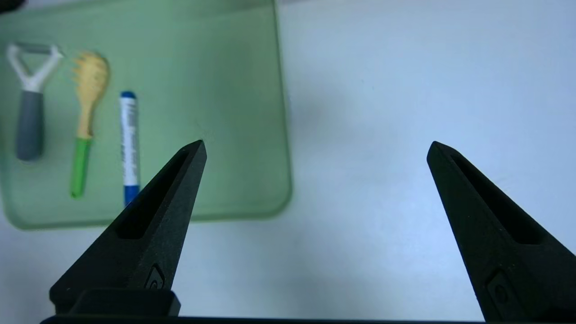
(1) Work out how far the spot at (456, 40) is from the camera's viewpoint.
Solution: Approximately 28.8 cm.
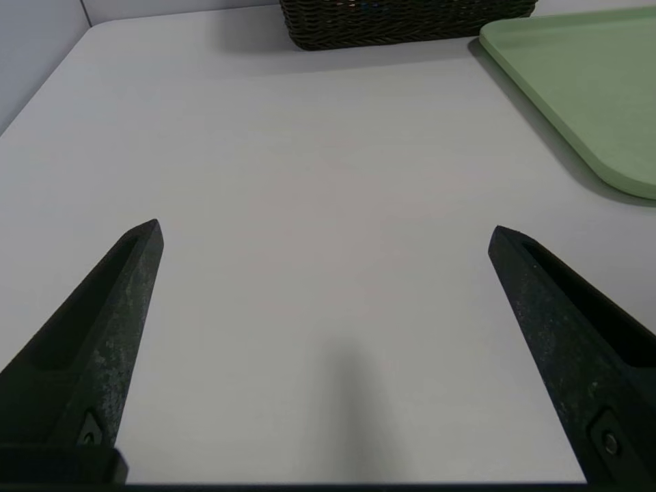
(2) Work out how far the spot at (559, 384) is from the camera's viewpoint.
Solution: Approximately 9.6 cm.
